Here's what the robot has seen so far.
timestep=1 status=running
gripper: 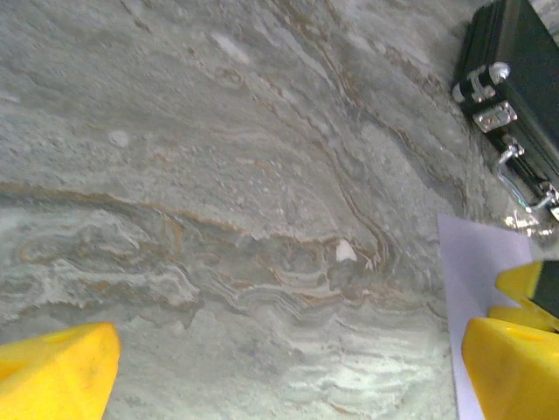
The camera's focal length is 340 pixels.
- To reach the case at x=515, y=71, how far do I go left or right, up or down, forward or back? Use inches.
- Right 10.2 inches, up 1.9 inches, forward 13.7 inches.
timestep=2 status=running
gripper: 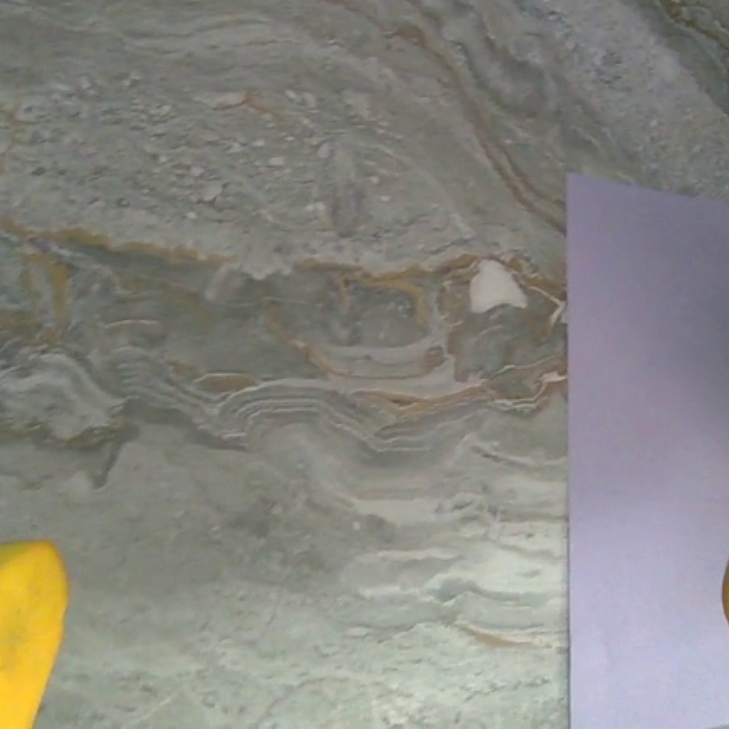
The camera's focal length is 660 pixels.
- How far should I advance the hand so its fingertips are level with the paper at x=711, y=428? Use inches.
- About 5.6 inches.
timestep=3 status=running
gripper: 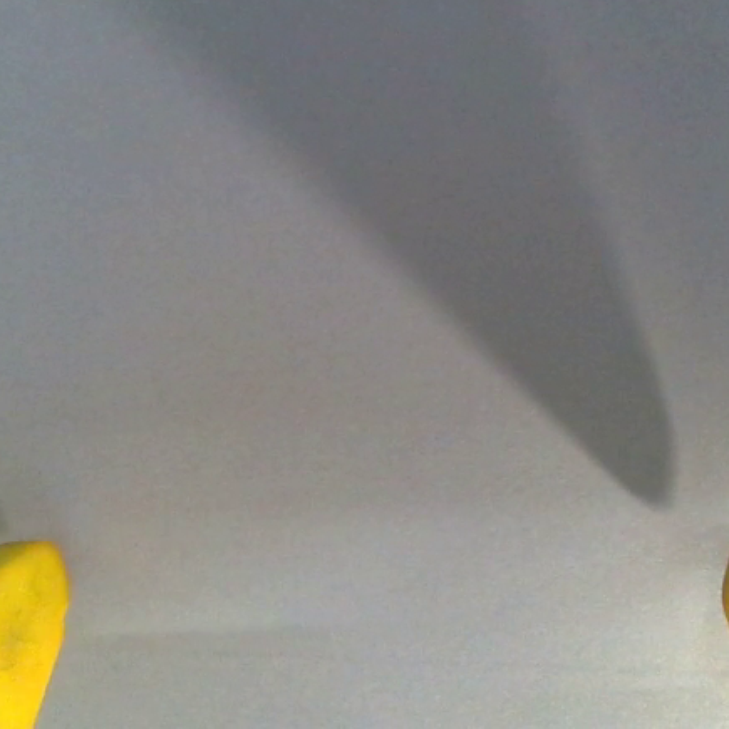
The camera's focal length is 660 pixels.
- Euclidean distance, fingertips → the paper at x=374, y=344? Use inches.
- About 1.4 inches.
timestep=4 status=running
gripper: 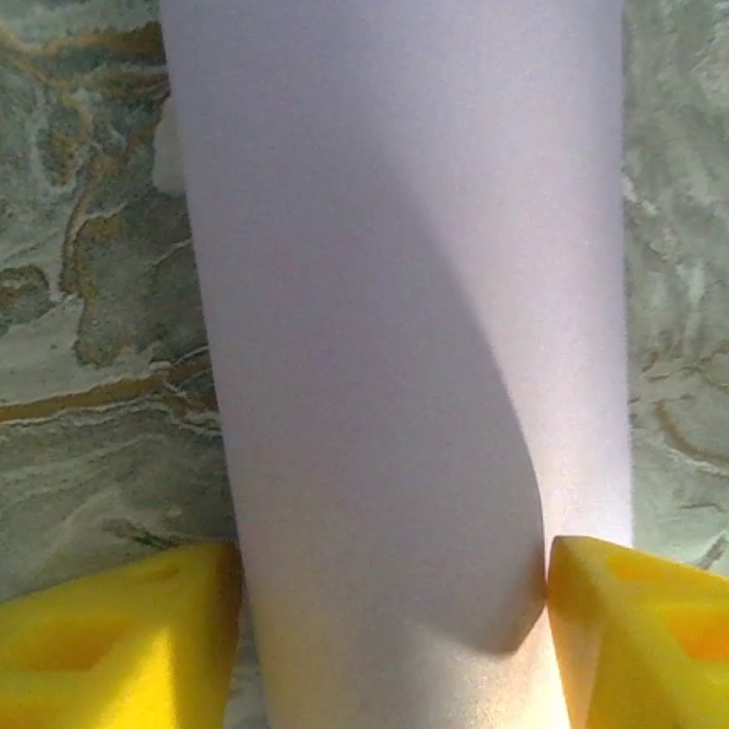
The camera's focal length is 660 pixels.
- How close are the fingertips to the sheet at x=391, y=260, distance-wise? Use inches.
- About 1.7 inches.
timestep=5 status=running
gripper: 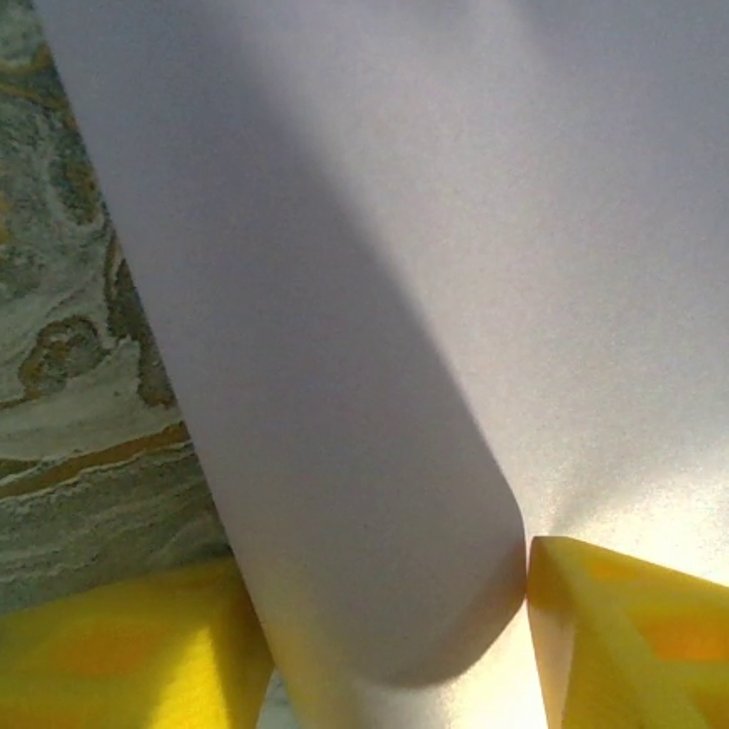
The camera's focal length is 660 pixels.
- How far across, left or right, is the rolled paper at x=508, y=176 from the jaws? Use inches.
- Right 0.5 inches.
